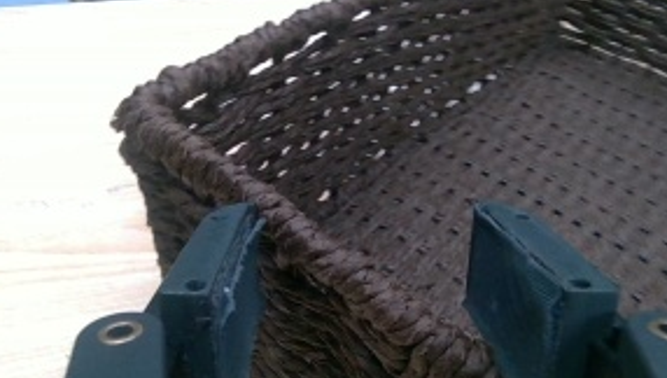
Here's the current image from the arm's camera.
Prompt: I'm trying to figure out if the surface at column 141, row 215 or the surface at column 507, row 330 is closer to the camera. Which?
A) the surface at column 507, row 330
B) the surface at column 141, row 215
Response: A

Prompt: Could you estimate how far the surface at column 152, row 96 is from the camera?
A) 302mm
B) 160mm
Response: B

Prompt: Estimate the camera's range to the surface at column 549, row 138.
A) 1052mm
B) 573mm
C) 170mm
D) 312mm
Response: D

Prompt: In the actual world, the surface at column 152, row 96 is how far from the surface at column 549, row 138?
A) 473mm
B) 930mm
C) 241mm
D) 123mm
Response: C

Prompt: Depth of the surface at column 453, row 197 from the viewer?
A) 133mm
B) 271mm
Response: B

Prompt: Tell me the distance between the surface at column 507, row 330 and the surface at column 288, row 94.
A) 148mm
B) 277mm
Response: A

